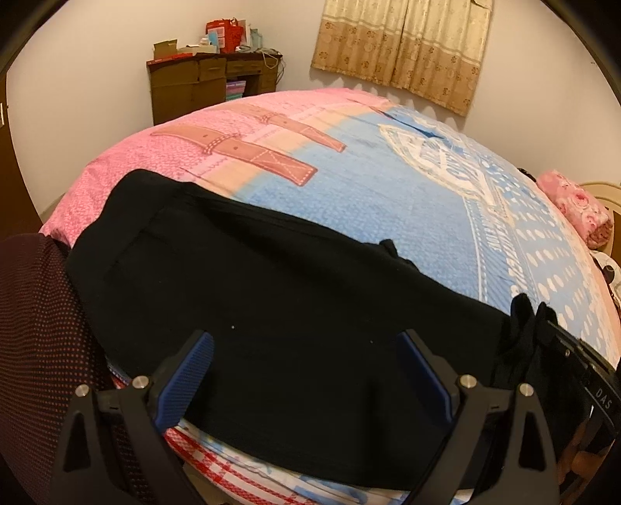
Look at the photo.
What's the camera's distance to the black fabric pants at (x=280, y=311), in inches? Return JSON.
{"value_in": 5.8}
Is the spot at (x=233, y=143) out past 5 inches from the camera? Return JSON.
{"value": true}
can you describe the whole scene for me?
it's a bedroom seen through a wide-angle lens, with a bed covered in a pink, blue and orange patterned bedspread. a dark piece of clothing is spread across the near side of the bed, with gripper parts at the bottom of the view. at the back there's a wooden desk with some stuff on it and a window with patterned curtains.
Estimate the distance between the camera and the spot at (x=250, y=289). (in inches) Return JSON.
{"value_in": 6.0}
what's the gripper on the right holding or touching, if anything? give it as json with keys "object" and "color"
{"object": "cloth", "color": "black"}
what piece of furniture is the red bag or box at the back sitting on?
a brown wooden desk
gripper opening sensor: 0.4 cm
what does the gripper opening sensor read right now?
0.4 cm
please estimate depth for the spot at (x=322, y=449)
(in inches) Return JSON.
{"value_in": 4.1}
